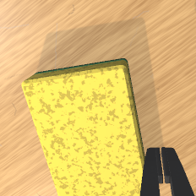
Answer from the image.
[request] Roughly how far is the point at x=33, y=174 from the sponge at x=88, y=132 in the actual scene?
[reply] 7.9 cm
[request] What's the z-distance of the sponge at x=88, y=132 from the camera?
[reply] 17.9 cm
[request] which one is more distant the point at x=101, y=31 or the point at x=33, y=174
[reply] the point at x=33, y=174
